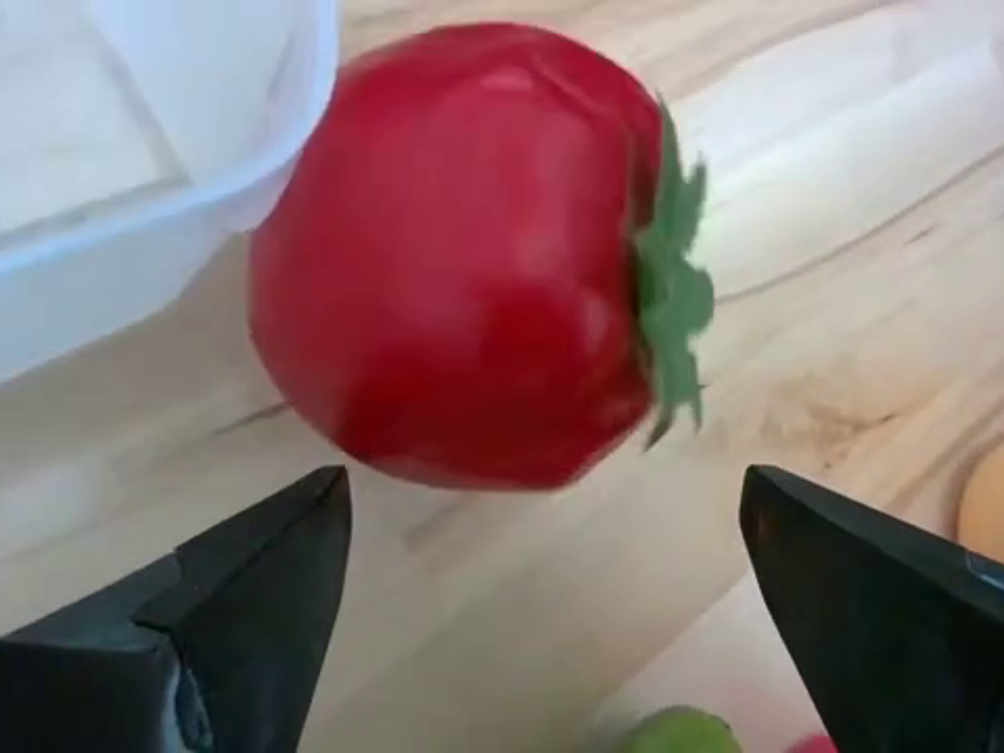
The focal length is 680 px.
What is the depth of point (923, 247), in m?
0.21
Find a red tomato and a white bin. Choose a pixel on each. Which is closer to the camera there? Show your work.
Red tomato: pixel (461, 249), depth ~ 7.7 cm
White bin: pixel (40, 145), depth ~ 11.2 cm
Compare the depths: 7.7 < 11.2
Closer to the camera: red tomato
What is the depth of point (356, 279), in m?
0.08
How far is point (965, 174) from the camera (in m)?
0.22
